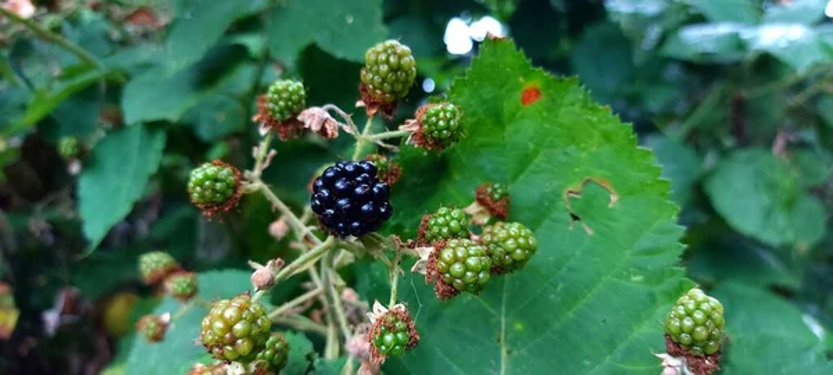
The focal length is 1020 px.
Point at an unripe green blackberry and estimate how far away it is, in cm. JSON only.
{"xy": [236, 329], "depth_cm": 22.4}
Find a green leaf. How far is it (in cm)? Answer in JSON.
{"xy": [117, 178], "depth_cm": 36.6}
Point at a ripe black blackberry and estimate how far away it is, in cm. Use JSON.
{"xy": [350, 199], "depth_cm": 23.7}
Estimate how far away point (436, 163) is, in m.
0.275
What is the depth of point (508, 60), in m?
0.271
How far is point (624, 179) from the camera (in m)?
0.266
